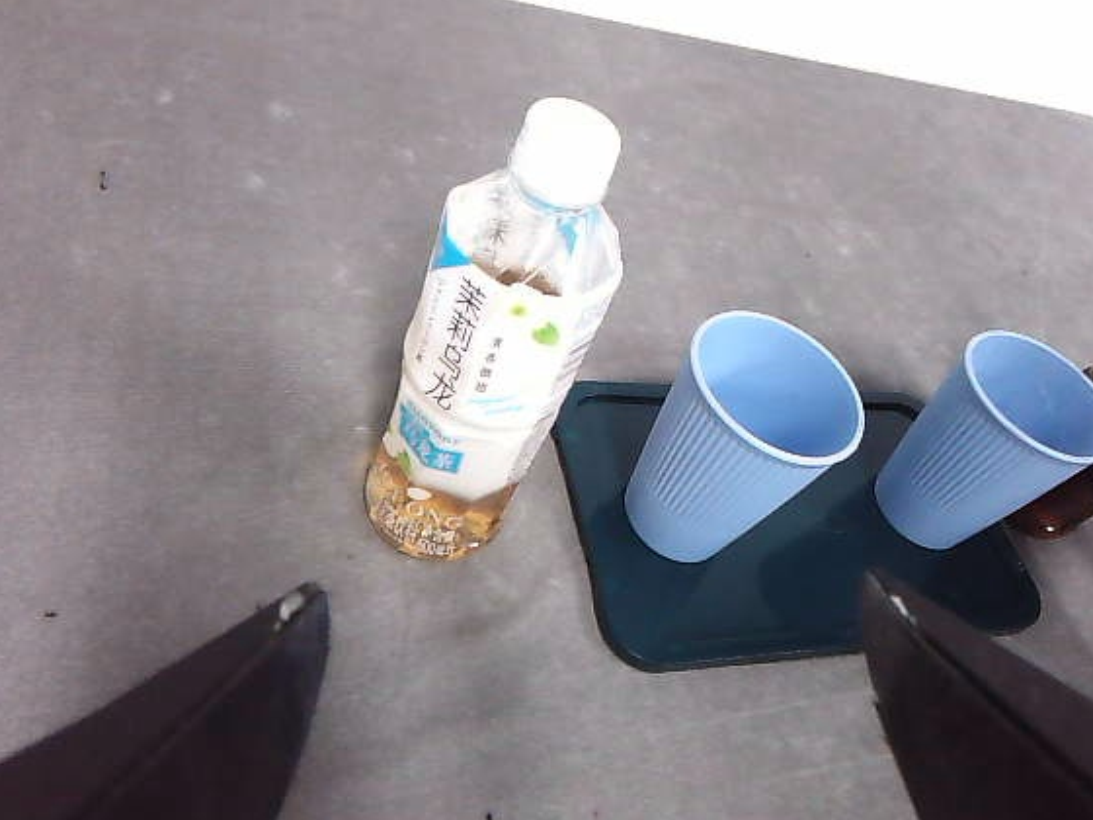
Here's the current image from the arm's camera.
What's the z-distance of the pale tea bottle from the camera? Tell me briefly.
29.4 centimetres from the camera.
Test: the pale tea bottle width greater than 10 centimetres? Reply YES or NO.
NO.
